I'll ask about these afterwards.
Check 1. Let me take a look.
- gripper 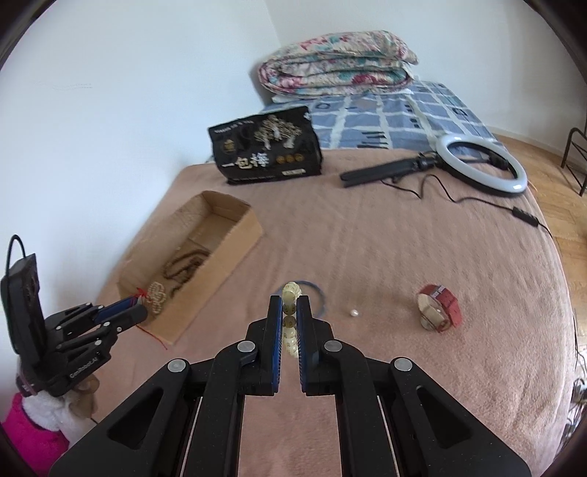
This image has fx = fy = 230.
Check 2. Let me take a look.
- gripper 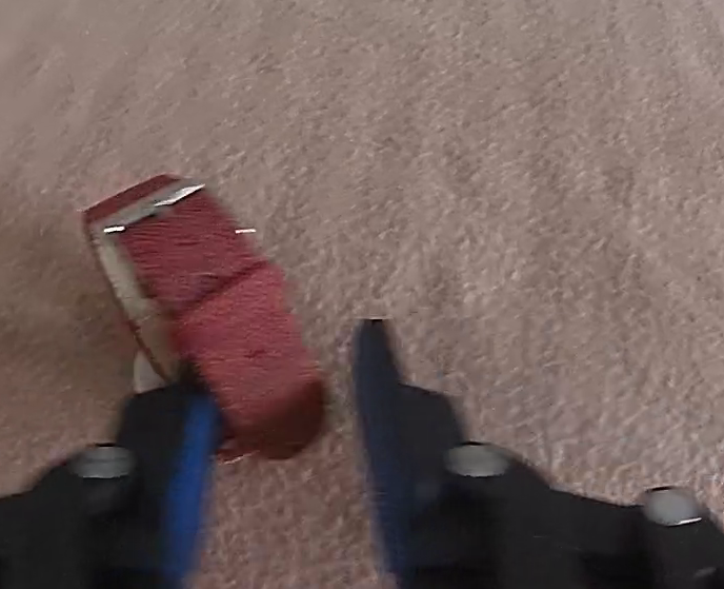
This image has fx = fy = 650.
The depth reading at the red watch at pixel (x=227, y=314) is 10.0 cm.
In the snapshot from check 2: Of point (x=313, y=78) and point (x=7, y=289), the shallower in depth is point (x=7, y=289).
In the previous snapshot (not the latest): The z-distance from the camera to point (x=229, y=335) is 28.3 cm.
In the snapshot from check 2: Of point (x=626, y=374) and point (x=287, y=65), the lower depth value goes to point (x=626, y=374).
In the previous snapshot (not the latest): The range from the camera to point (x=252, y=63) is 86.3 cm.
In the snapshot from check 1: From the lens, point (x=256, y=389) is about 6.3 cm away.
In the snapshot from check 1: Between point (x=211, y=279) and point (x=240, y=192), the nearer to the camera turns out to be point (x=211, y=279).
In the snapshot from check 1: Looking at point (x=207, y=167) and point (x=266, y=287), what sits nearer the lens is point (x=266, y=287).
